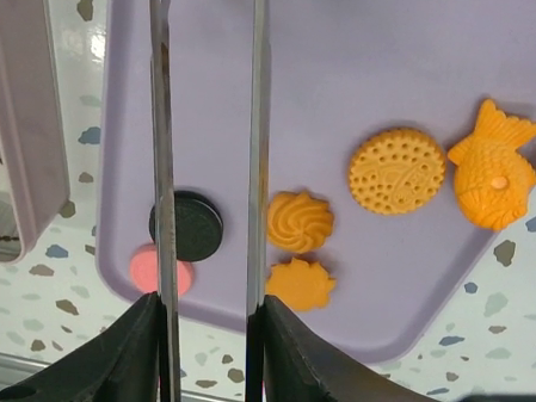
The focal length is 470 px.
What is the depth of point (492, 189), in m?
0.224
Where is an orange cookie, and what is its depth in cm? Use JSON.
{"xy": [395, 177], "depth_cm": 24.0}
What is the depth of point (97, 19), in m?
0.232
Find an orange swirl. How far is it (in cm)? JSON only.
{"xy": [300, 218], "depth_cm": 26.6}
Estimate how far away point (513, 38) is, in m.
0.202
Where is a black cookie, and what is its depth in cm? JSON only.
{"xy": [197, 217], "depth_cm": 27.8}
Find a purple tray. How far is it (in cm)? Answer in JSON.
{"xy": [401, 39], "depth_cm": 21.0}
